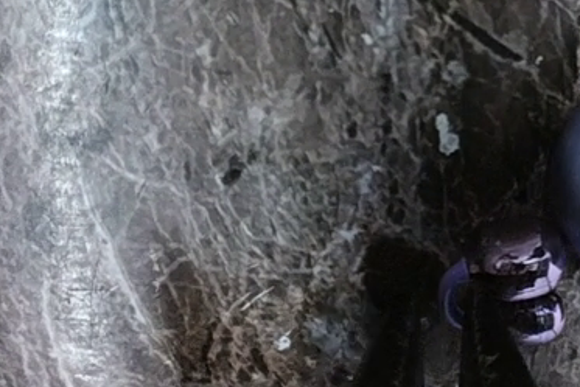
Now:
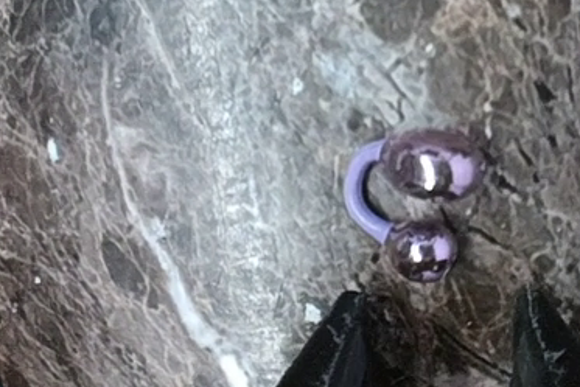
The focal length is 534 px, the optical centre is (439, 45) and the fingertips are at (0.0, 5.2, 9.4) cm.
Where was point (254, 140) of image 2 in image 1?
[230, 383]
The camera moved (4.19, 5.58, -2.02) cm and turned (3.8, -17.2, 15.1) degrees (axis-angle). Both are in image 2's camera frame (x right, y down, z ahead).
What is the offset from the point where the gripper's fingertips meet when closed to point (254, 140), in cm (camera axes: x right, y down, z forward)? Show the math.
Match in image 1: (230, 383)
Lens distortion: too large to triangulate
Depth by eye ≈ 10.4 cm
Right of the camera ≈ -3.8 cm
Down from the camera ≈ 2.0 cm
From the fingertips = (right, down, depth) - fingertips = (-3.8, 2.0, 10.4) - (0.0, 5.2, 9.4) = (-3.8, -3.2, 1.0) cm
Is that point where the fingertips would close? no
